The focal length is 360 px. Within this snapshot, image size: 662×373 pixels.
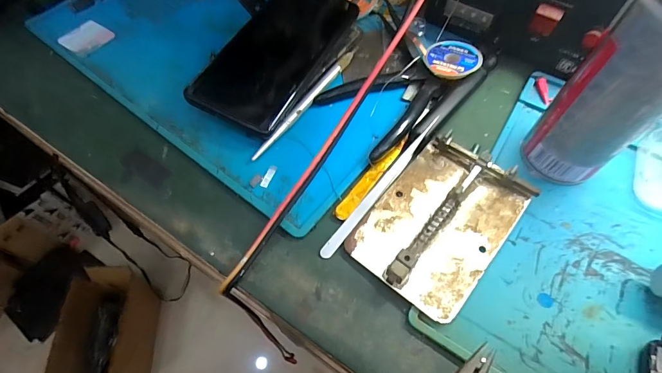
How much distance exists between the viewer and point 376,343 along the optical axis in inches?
8.06

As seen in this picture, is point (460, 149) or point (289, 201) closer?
point (289, 201)

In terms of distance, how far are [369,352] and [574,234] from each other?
15.8 centimetres

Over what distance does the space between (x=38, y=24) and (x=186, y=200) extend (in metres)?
0.246

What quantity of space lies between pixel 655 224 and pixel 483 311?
0.139 m

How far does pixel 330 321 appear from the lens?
8.40 inches

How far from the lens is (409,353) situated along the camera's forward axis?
204 millimetres

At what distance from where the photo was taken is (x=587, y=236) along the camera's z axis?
0.239 metres

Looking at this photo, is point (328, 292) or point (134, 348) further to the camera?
point (134, 348)

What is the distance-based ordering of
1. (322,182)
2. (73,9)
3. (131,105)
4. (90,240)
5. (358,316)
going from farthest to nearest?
(90,240)
(73,9)
(131,105)
(322,182)
(358,316)

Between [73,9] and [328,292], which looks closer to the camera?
[328,292]

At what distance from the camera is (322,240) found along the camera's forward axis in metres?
0.240

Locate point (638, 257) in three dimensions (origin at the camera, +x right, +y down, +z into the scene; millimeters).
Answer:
(198, 46, 232)

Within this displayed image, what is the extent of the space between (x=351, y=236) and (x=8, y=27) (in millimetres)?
360

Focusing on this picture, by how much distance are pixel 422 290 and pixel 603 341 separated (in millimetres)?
105

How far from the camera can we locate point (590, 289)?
0.729 feet

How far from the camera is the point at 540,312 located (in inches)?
8.47

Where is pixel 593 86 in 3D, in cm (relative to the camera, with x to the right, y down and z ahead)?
(14.6, -5.6, 20.0)

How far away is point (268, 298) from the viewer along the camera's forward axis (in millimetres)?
220

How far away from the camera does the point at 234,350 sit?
100.4 cm

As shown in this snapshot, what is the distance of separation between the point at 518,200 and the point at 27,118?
37.4 cm

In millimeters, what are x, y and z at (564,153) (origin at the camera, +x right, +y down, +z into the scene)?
(154, -22, 238)

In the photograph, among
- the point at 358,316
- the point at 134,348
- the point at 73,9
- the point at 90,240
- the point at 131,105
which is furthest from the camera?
the point at 90,240
